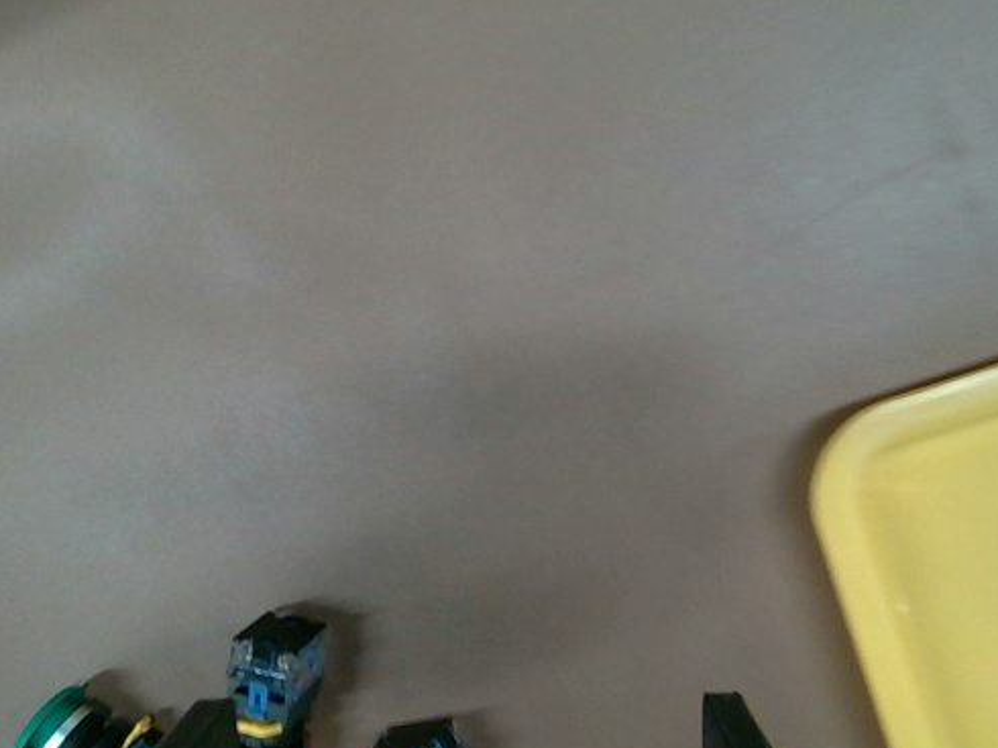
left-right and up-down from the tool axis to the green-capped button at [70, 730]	Left: 8 inches and down: 4 inches.
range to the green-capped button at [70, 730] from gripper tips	11 inches.
